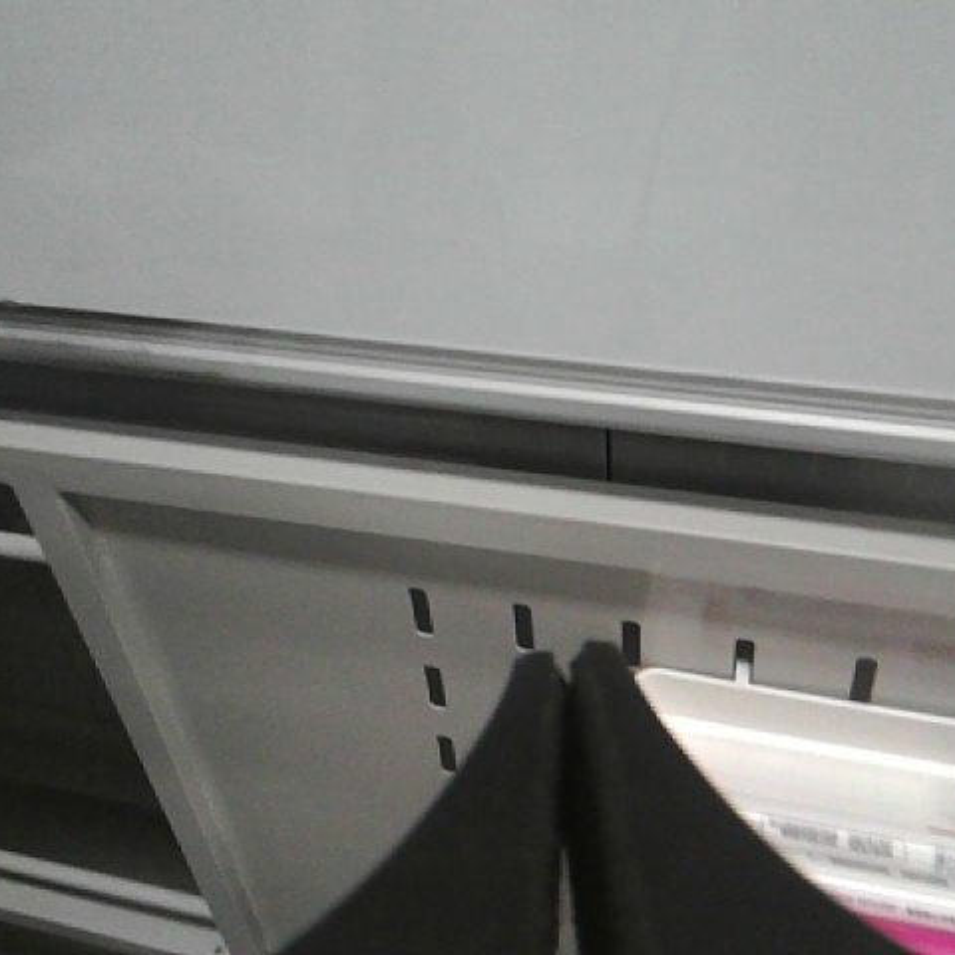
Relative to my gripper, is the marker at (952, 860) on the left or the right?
right

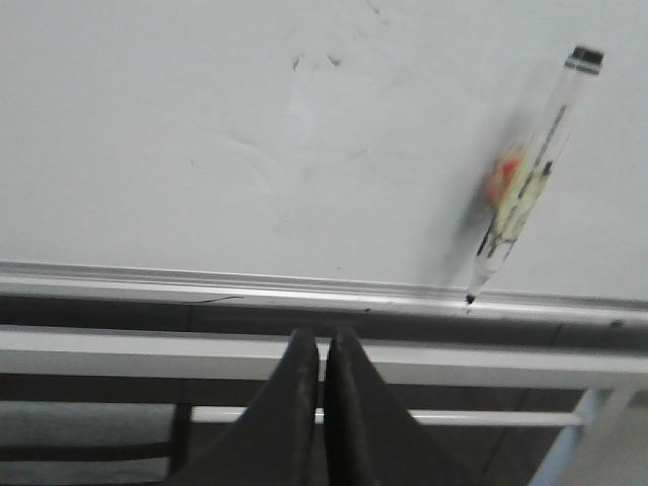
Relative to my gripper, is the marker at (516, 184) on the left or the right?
right

